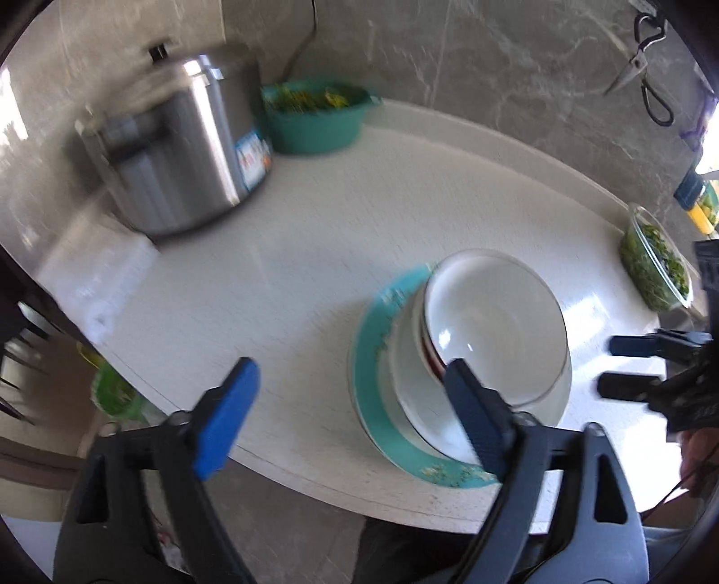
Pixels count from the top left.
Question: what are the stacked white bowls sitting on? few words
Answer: on a teal plate

Question: Work out how far the surface at 309,172 is from the camera's viewpoint. [mm] No need to be exact.
Answer: Roughly 437 millimetres from the viewpoint.

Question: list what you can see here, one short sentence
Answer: A steel pot, a green basin with greens, stacked white bowls on a teal plate, a glass bowl of greens, scissors on the wall and black grippers.

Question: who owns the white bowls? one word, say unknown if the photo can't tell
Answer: Unknown

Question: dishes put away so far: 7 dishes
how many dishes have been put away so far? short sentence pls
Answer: 7 dishes have been put away so far.

